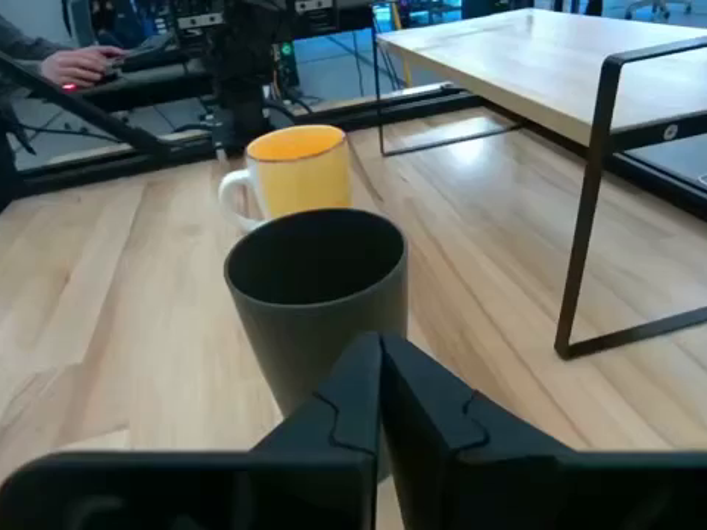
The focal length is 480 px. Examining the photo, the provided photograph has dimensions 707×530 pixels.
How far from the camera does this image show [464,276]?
0.397 meters

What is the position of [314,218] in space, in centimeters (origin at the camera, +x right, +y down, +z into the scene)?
(-1.9, -2.2, 22.9)

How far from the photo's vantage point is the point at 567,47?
1.284 ft

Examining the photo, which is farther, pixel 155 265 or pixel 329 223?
pixel 155 265

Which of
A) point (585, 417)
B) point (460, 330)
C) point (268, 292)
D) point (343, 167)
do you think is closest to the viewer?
point (268, 292)

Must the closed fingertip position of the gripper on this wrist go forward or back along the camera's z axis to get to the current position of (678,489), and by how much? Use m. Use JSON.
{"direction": "back", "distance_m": 0.075}

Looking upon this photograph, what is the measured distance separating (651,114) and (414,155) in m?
0.401

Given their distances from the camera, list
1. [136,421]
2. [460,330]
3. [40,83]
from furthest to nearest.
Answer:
[40,83] → [460,330] → [136,421]

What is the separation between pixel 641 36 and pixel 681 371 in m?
0.283

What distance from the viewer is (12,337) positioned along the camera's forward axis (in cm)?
38.9

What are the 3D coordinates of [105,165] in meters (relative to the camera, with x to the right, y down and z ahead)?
(-0.372, -0.149, 0.693)

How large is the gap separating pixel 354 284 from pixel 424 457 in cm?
17.7

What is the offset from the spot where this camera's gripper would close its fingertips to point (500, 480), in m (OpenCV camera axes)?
(0.007, 0.000, -0.065)

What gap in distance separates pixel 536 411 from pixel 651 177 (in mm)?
330

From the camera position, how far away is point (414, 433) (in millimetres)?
73

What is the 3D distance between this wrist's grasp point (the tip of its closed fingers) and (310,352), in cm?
7.6

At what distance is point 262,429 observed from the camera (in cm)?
28.9

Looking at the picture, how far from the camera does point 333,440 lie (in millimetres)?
59

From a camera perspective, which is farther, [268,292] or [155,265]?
[155,265]

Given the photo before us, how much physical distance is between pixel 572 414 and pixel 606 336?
73 millimetres

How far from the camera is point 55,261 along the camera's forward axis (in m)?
0.496

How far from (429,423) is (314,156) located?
1.100 ft

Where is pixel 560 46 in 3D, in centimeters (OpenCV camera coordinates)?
(17.2, -18.2, 40.0)

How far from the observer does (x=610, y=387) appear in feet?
0.942

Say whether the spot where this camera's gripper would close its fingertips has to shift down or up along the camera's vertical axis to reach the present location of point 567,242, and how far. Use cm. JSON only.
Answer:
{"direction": "up", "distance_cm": 4.0}

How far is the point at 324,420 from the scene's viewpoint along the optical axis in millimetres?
65

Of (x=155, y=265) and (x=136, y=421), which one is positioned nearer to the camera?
(x=136, y=421)
